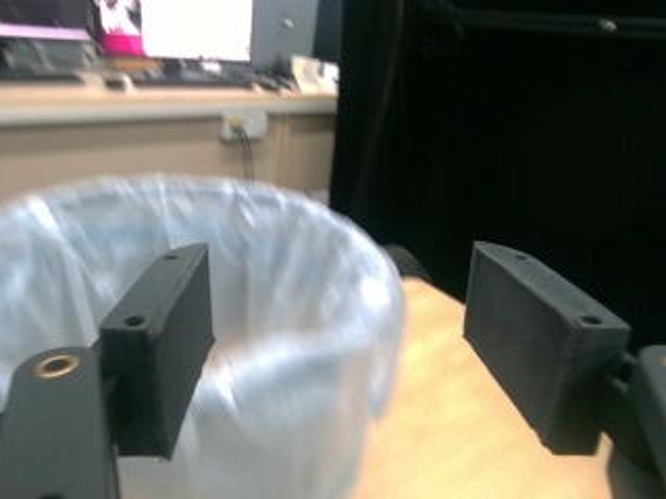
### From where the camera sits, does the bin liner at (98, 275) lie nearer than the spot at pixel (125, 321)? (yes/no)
No.

